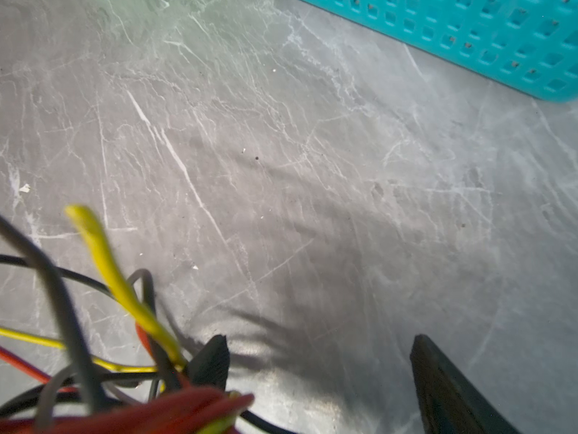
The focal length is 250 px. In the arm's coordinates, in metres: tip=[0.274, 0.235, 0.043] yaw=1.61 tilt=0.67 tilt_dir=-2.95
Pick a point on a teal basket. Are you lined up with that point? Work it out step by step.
Teal basket: at (561, 46)
Going straight down, the gripper lands at: (334, 327)
Error right in the picture ~ 0.093 m
Error up in the picture ~ 0.109 m
Picture right, in the arm's axes = (cos(yaw), sin(yaw)) = (cos(1.61), sin(1.61)) = (-0.039, 0.999)
Picture up, in the arm's axes = (-sin(yaw), cos(yaw)) = (-0.999, -0.039)
Move = error right * picture right + error up * picture up = 0.093 * (-0.039, 0.999) + 0.109 * (-0.999, -0.039) = (-0.113, 0.089) m
Goal = tip + move = (0.274, 0.235) + (-0.113, 0.089) = (0.161, 0.324) m
Length of the move = sqrt((-0.113)**2 + 0.089**2) = 0.144 m
Lined up (within 0.02 m)? 0.144 >= 0.02, so no
